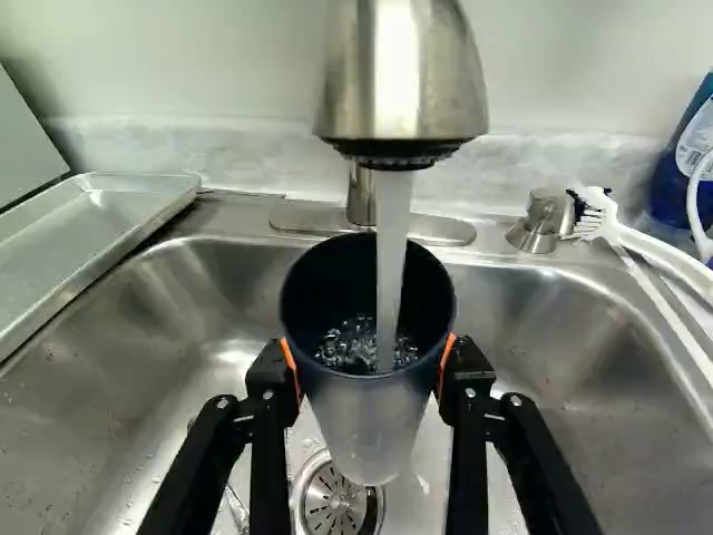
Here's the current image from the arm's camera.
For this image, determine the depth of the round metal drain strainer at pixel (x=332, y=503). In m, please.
0.313 m

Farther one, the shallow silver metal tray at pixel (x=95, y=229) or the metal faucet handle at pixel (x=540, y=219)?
the shallow silver metal tray

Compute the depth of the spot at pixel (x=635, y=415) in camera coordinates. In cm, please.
24.0 cm

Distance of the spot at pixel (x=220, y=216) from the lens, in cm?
36.5 cm

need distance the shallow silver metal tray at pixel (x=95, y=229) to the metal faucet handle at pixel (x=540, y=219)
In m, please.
0.568 m

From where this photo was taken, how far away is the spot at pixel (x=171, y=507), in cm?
8.1 cm

